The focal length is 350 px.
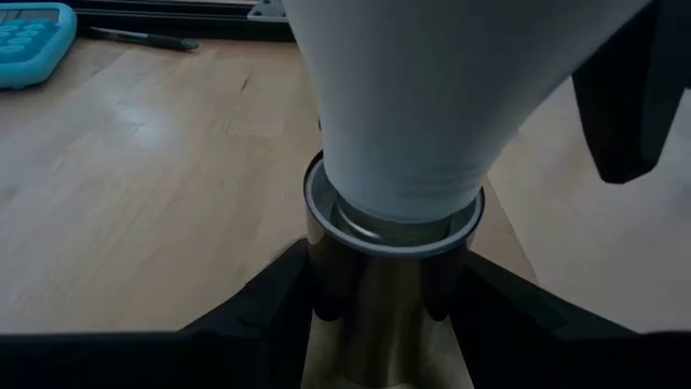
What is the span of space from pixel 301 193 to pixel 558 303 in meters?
0.145

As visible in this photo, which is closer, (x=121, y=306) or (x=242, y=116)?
(x=121, y=306)

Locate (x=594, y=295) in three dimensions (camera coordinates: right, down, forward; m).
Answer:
(0.109, 0.043, 0.153)

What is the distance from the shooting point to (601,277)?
0.161 meters

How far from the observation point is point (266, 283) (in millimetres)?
76

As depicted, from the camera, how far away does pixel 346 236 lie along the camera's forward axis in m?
0.068

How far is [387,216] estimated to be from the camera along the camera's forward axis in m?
0.066

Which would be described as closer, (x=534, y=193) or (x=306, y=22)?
(x=306, y=22)

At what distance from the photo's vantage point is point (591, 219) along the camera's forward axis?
0.189 meters

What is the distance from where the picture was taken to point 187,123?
0.797 feet

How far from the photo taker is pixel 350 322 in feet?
0.283

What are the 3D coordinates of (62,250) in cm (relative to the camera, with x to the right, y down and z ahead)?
(-13.1, 2.4, 15.8)

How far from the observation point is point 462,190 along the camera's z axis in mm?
63

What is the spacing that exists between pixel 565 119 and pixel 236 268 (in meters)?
0.268

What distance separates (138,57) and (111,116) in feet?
0.364

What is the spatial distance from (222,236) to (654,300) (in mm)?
198

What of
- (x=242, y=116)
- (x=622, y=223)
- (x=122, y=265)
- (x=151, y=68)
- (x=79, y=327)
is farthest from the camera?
(x=151, y=68)
